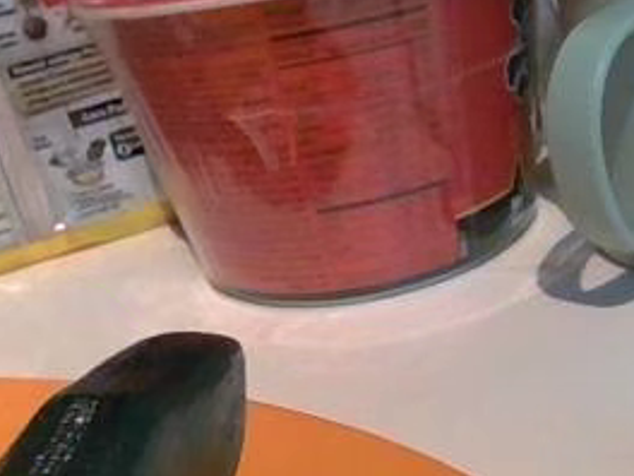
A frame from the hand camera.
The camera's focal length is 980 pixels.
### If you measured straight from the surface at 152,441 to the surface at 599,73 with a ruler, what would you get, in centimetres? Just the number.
14

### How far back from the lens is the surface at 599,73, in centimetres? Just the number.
19

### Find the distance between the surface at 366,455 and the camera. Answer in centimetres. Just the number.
16

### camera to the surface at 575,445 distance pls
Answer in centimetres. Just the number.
18

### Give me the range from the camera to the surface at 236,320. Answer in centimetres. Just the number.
27

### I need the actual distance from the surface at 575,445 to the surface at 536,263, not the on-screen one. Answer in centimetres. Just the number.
9

